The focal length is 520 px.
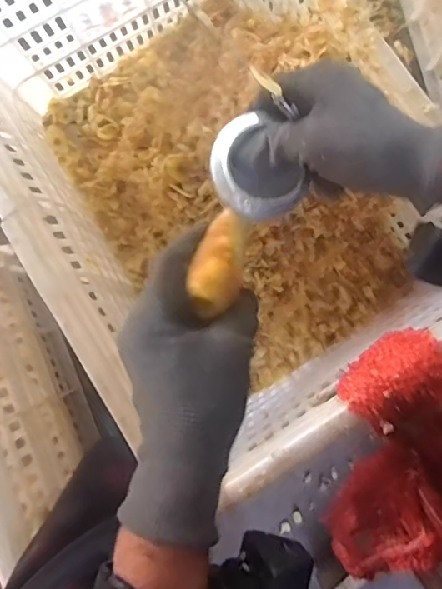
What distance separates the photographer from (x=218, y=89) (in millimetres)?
568

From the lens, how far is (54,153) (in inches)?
27.33

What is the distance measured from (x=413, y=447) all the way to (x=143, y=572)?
0.261m

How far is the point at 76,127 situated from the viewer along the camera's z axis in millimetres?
704

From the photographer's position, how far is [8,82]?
0.611 metres

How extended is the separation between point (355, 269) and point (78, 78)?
1.500ft

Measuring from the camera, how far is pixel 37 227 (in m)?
0.450

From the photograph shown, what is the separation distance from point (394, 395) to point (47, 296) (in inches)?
10.99

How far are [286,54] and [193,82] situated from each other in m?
0.192

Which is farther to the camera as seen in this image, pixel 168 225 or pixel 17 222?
pixel 168 225

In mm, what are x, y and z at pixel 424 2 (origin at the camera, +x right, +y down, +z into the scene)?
(277, -395, 635)

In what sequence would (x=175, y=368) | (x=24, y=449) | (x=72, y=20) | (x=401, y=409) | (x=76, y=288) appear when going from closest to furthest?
(x=175, y=368)
(x=401, y=409)
(x=76, y=288)
(x=24, y=449)
(x=72, y=20)

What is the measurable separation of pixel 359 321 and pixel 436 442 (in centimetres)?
25.9

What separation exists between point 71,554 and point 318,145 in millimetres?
277

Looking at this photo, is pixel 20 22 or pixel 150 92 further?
pixel 150 92

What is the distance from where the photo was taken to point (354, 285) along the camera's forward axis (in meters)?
0.665

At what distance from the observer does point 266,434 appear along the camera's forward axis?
47.2cm

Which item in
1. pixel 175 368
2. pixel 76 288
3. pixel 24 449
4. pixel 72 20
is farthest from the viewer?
pixel 72 20

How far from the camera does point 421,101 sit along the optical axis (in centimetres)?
41.8

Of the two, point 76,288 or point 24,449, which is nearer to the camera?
point 76,288

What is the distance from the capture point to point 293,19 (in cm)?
52.7

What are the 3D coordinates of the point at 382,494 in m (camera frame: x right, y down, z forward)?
(0.128, 0.152, 0.440)

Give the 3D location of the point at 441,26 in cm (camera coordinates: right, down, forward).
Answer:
(29.3, -35.5, 62.5)
